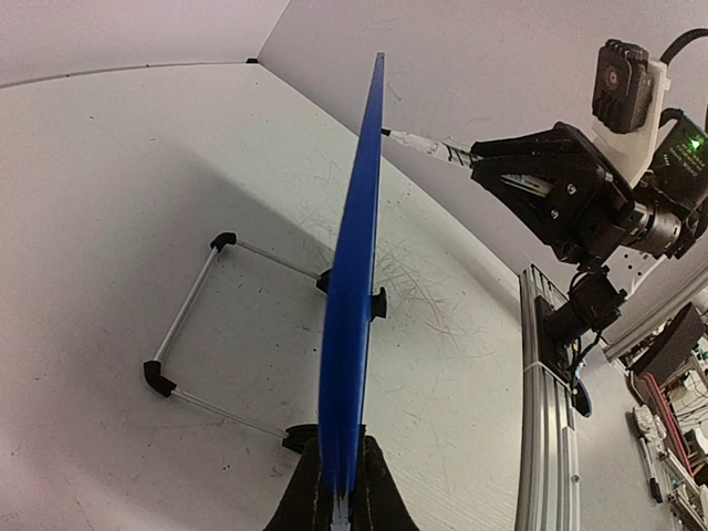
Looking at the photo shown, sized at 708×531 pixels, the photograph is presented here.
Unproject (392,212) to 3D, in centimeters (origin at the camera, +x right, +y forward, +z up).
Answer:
(7.2, 56.4, 6.9)

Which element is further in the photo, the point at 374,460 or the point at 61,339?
the point at 61,339

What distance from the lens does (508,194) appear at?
0.222 meters

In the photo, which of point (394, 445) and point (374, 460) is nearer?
point (374, 460)

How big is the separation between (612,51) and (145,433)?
0.356 metres

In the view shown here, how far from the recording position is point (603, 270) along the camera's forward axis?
480mm

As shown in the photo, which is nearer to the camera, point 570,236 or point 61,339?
point 61,339

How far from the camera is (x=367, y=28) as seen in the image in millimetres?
665

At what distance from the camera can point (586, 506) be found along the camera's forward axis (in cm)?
34.1

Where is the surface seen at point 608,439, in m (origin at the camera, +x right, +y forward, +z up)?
(0.456, 0.487, -0.312)

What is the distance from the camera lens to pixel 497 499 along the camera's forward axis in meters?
0.290

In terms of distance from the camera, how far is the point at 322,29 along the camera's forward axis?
699mm

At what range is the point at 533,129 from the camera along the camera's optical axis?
24.39 inches

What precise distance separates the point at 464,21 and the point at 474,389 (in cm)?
63.4

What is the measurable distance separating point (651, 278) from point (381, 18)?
79.6 centimetres

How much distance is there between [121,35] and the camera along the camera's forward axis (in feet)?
1.357

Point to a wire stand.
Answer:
(185, 306)

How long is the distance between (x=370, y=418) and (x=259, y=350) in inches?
4.13
